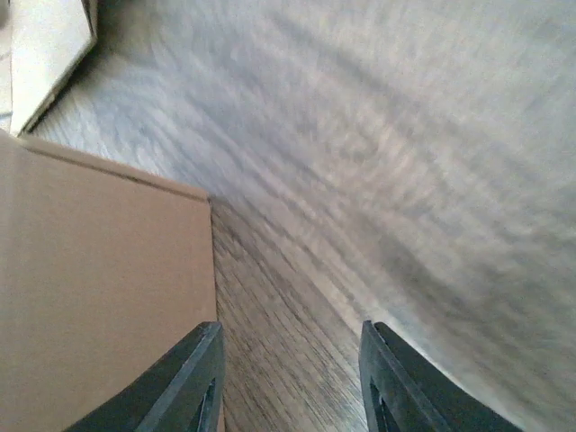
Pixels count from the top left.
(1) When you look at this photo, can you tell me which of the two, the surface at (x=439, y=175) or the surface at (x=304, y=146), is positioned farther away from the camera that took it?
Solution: surface at (x=304, y=146)
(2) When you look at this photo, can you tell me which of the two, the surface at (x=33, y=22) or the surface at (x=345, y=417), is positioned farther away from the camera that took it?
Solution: surface at (x=33, y=22)
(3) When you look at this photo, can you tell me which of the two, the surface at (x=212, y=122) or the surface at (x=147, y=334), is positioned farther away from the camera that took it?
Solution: surface at (x=212, y=122)
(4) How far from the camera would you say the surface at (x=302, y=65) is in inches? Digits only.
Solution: 7.0
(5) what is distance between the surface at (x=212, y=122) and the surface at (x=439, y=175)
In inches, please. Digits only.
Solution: 5.2
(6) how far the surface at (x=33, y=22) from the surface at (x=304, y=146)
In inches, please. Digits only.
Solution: 15.5
